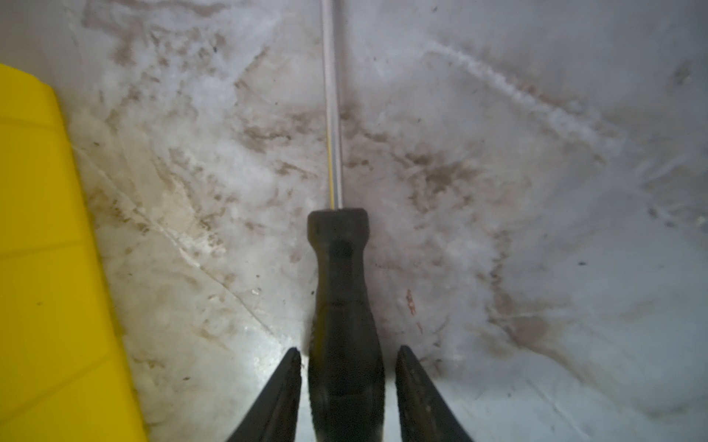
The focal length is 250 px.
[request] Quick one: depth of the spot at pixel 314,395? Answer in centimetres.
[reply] I'd say 7.9 centimetres.
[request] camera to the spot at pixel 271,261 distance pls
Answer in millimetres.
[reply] I'd estimate 99 millimetres.
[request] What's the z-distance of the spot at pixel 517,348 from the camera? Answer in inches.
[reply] Close to 3.6 inches.
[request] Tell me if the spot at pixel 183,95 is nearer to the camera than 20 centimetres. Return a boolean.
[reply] true
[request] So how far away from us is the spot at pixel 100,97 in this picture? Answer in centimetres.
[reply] Somewhere near 10.1 centimetres.
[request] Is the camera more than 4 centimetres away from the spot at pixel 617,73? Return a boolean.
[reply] true
